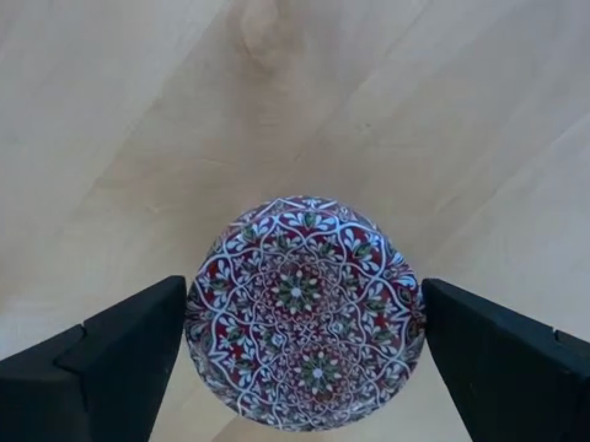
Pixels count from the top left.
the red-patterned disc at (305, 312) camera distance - 0.099 meters
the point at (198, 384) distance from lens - 0.149 meters
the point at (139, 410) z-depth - 0.076 meters
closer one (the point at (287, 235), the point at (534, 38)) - the point at (287, 235)
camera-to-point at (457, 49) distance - 0.121 meters
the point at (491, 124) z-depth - 0.127 meters
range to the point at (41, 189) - 0.128 meters
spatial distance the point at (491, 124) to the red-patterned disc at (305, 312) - 0.083 meters
